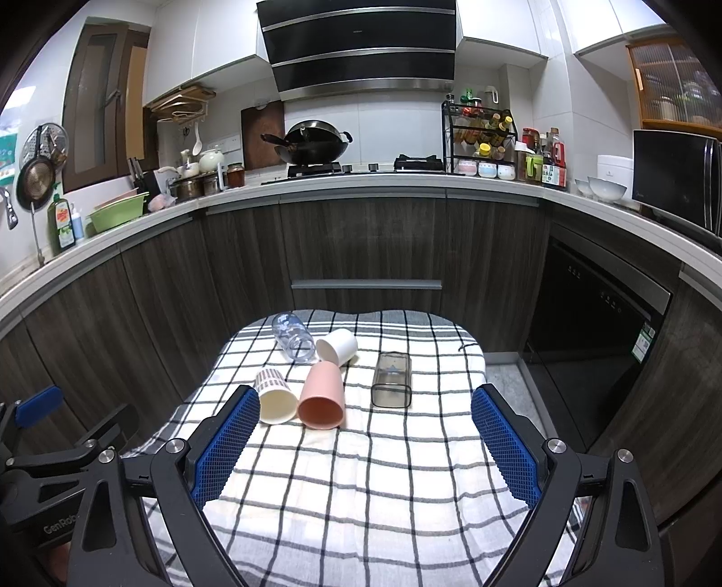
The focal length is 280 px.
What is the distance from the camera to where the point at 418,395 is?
46.9 cm

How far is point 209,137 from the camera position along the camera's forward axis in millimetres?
1230

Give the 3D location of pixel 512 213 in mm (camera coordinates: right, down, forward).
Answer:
(513, -334, 834)

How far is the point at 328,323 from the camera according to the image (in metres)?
0.690

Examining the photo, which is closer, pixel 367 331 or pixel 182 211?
pixel 367 331

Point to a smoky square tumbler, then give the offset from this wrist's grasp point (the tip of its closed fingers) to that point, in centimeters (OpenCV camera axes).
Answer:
(391, 379), offset (4.8, 9.4, 37.3)

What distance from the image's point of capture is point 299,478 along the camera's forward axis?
1.075ft

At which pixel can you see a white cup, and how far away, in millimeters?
[337, 346], 514 millimeters

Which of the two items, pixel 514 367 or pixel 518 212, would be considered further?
pixel 514 367

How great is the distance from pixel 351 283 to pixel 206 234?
65.3 cm

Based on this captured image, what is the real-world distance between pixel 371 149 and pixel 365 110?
8.69 inches

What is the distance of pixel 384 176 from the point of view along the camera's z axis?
822mm

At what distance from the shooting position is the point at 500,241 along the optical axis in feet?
2.923

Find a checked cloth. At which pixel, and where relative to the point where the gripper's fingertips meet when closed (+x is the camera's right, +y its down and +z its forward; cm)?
(384, 474), offset (2.4, 19.1, 20.4)

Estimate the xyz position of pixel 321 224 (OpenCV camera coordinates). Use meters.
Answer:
(-0.158, -0.300, 0.945)

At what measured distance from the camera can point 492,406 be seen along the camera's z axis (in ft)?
0.300

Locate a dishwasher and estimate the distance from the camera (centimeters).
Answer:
(596, 316), 55.8 centimeters

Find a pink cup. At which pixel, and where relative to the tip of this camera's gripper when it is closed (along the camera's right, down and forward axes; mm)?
(321, 398), offset (-64, 92, 255)

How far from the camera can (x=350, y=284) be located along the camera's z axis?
1.045 m

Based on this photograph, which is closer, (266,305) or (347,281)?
(347,281)

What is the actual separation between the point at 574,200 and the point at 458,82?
0.921 meters

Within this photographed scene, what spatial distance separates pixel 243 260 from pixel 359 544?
1051 mm
